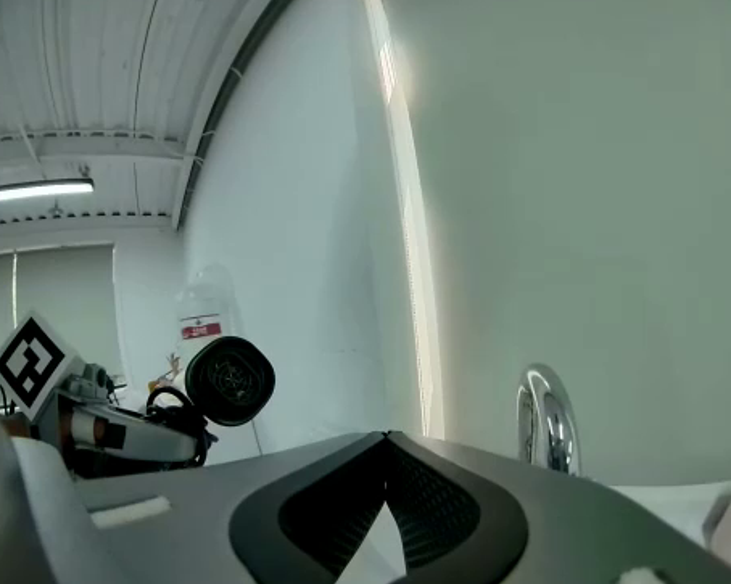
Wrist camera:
Depth ordering question: the dryer located at (231, 380) in front of the surface at (530, 113) relative to the camera?
Yes

Estimate depth: the surface at (377, 267). Give it in inches.
Approx. 17.5 in

Compared with the surface at (348, 119), is the surface at (200, 131) closer to the camera?
No

I want to know how far the surface at (324, 158) is from the camera. Give it in inches.
Approx. 21.7 in

For my depth test, please say which of the surface at (190, 163) and the surface at (514, 213) is the farther object.
The surface at (190, 163)

Work out how far the surface at (200, 131) is from the dryer located at (231, 380). Give it in inches.
Approx. 95.1 in

What's the straight distance from the surface at (324, 158) over to the surface at (377, 267)? Give it in inches.
Approx. 12.6 in

